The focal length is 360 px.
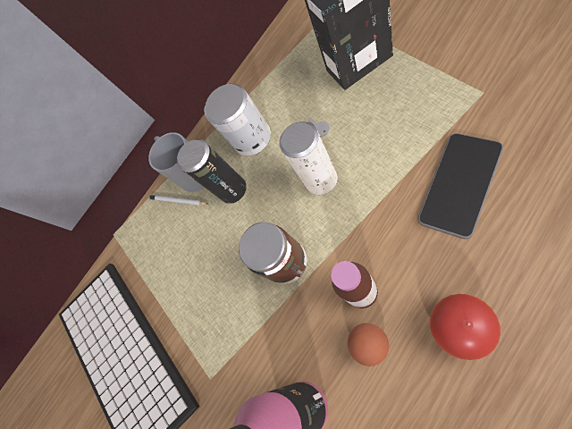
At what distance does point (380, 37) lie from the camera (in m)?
0.558

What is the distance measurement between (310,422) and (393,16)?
653mm

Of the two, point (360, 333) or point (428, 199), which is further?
point (428, 199)

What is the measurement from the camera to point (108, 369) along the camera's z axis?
22.30 inches

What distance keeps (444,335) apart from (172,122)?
6.116 ft

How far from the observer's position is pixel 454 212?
1.591ft

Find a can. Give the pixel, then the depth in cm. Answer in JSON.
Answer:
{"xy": [238, 119], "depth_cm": 54.0}

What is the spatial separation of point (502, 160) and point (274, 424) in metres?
0.445

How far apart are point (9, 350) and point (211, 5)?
7.267 ft

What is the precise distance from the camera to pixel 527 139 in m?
0.493

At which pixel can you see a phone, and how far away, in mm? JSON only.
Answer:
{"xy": [460, 185], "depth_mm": 494}

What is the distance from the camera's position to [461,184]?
494 mm

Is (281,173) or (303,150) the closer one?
(303,150)

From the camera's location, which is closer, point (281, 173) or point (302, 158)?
point (302, 158)

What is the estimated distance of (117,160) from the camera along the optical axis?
1941mm

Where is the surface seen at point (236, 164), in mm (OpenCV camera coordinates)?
(-89, -91, 640)

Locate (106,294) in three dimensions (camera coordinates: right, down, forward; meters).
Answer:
(-0.311, 0.139, 0.616)

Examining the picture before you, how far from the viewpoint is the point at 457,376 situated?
1.409 feet

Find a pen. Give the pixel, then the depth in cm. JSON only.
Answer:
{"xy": [177, 200], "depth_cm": 64.6}

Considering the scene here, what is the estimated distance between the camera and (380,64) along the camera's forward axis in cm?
61.0

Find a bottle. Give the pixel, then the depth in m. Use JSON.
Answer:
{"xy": [354, 284], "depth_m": 0.372}
